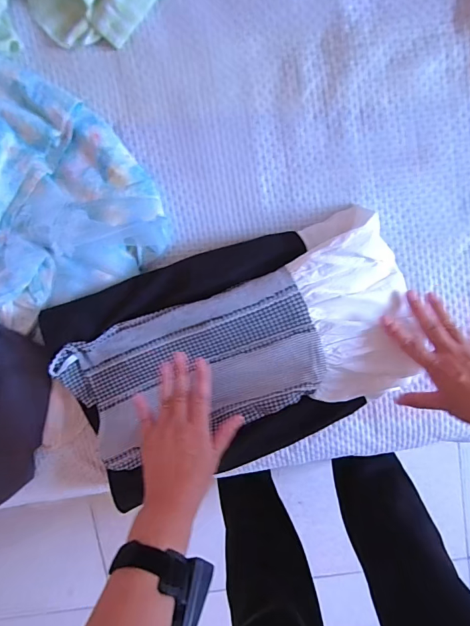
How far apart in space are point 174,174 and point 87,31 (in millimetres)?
194

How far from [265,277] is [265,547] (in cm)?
49.0

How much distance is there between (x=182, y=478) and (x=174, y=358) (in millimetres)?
134

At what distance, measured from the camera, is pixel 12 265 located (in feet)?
1.614

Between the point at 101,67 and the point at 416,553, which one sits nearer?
the point at 101,67

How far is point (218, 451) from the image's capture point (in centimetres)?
48.0

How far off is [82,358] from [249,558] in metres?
0.452

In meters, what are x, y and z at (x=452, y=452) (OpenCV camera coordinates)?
(0.605, 0.388, 1.106)

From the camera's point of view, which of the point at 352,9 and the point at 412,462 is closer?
the point at 352,9

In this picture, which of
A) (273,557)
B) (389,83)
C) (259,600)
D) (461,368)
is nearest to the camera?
(461,368)

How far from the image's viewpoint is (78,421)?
0.559 metres

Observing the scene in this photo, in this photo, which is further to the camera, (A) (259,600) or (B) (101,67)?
(A) (259,600)

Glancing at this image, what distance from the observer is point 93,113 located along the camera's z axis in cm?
50.3

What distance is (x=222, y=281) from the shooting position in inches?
21.36

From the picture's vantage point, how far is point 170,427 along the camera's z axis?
0.463 m

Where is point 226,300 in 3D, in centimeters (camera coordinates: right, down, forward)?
(-1.1, -1.6, 49.2)

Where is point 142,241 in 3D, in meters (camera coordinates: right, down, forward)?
(-0.121, -0.095, 0.522)

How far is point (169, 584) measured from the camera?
0.371 meters

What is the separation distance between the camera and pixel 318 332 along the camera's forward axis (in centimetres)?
49.5

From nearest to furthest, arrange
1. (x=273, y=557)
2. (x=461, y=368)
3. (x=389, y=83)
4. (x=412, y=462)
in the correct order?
(x=461, y=368) < (x=389, y=83) < (x=273, y=557) < (x=412, y=462)

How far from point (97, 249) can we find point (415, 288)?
421mm

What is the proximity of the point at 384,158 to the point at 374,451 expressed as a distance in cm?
40.4

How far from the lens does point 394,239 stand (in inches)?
20.45
